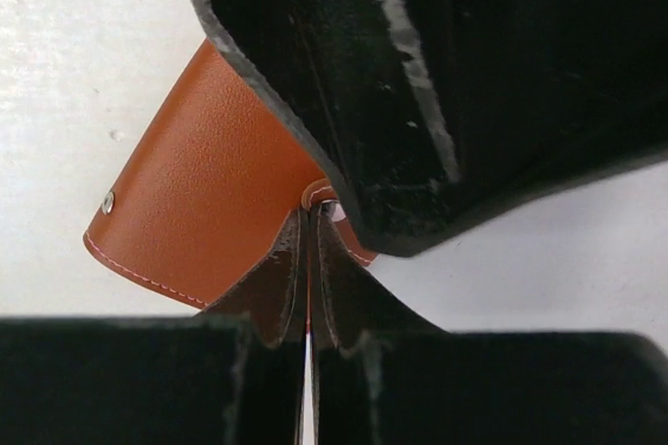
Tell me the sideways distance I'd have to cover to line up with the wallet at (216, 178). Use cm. Left: 2.7 cm.
